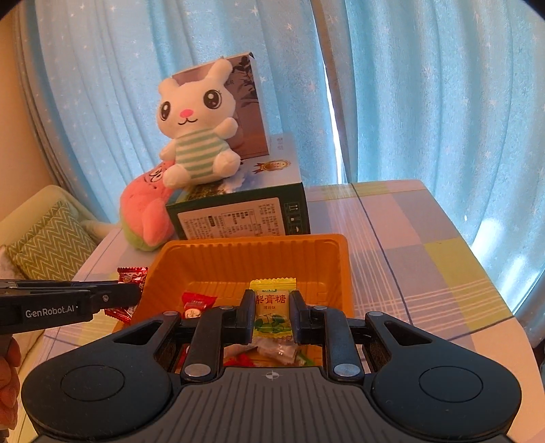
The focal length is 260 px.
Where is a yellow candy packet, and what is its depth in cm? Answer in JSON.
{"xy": [271, 323], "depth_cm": 13.0}
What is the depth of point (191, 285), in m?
0.384
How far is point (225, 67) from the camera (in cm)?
31.6
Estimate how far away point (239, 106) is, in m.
0.371
